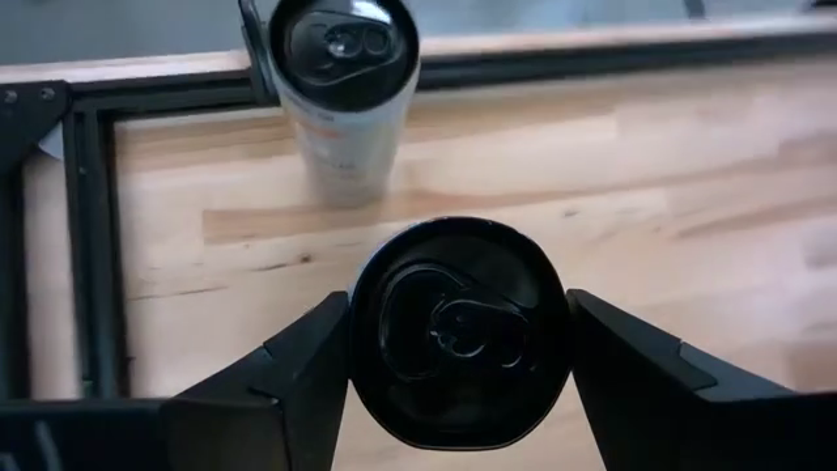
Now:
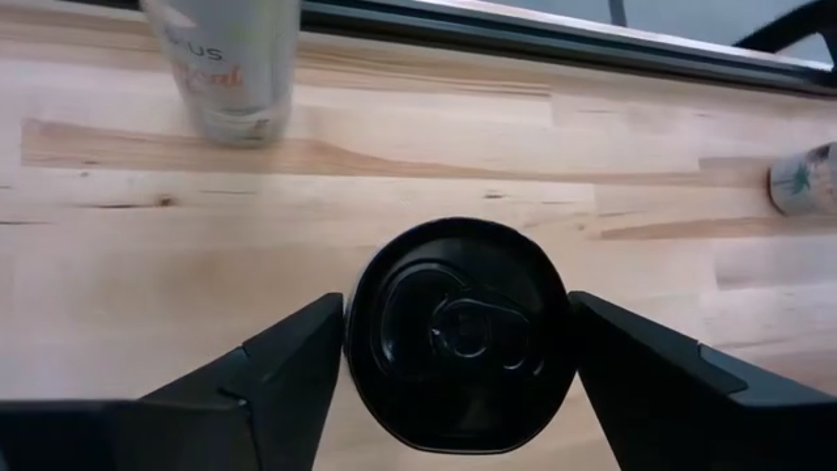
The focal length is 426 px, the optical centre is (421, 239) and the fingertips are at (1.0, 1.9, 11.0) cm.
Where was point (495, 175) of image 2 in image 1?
[570, 195]
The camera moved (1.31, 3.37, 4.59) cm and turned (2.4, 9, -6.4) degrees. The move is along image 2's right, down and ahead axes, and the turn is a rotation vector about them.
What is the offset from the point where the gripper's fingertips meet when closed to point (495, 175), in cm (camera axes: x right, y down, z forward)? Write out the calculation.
Same point in image 1: (570, 195)
Lens distortion: small
With the camera's turn undone = (570, 195) rotated by (-2.4, -9, 6.4) degrees = (501, 227)
Disparity in y = 227 - 175 = 52 px
Pixels from centre = 227 - 239 = -12 px
Depth = (focal length * move down - pixels from centre * move ahead) / disparity = (426 * 3.37 - (-12) * 4.59) / 52 = (1435.62 - (-55.08)) / 52 = 1490.7 / 52 = 28.7 cm
Right of the camera = (x - centre x) * depth / focal length = (495 - 421) * 28.7 / 426 = 5.0 cm
Down from the camera = (y - centre y) * depth / focal length = (175 - 239) * 28.7 / 426 = -4.3 cm
Offset = (right, down, depth) - fingertips = (5.0, -4.3, 28.7) - (1.0, 1.9, 11.0) = (4.0, -6.2, 17.7) cm
Would closing now pinch that exact spot? no
